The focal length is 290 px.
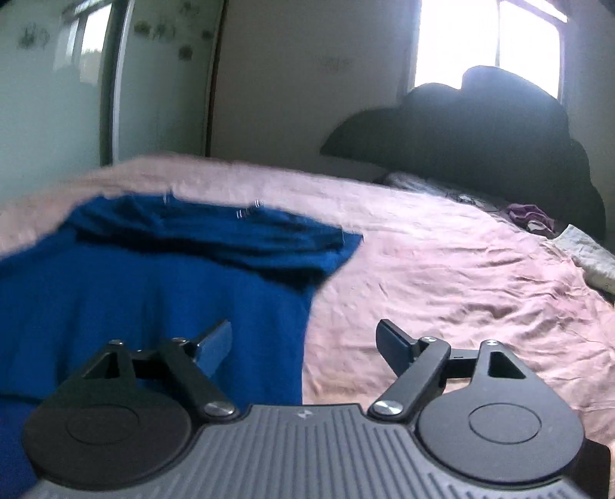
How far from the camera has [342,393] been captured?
0.596 ft

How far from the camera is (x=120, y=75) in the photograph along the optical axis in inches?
31.16

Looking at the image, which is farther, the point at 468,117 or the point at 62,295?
the point at 468,117

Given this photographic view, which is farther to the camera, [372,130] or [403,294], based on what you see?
[372,130]

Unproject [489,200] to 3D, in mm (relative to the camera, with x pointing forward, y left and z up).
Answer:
(1230, -935, 288)

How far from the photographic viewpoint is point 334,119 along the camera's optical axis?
57.37 inches

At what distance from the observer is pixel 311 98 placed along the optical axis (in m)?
1.433

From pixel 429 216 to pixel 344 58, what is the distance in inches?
48.23

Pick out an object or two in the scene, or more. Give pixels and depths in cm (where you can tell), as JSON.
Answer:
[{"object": "pale cloth", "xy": [588, 257]}, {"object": "dark headboard", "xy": [481, 134], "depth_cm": 126.9}, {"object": "bright window", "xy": [488, 42]}]

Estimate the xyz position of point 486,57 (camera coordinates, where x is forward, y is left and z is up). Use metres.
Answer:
(1.137, -1.076, 1.191)

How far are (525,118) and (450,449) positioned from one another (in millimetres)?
1853

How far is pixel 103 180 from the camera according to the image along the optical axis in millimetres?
571

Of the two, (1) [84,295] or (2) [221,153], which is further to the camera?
(2) [221,153]

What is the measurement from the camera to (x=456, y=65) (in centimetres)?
121.8

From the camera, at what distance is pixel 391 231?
48.3 centimetres

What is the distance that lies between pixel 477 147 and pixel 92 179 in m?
1.720

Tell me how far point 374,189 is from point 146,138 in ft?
3.524

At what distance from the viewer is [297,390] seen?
17.7 centimetres
